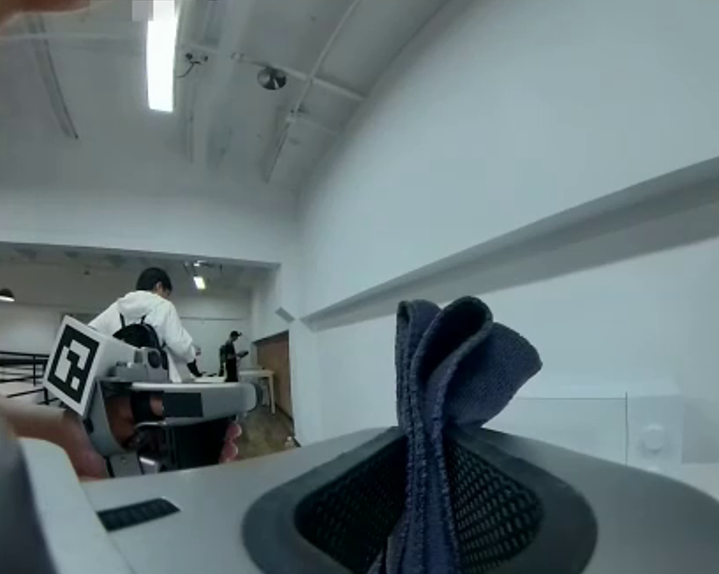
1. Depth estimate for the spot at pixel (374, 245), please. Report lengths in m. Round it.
1.6
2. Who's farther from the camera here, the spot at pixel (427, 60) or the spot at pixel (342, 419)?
spot at pixel (342, 419)
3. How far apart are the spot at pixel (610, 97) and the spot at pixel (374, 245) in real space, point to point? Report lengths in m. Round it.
1.3
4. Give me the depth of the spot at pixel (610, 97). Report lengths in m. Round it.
0.4
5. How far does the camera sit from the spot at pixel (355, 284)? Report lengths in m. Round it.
1.8
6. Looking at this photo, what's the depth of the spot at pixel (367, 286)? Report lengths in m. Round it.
1.6
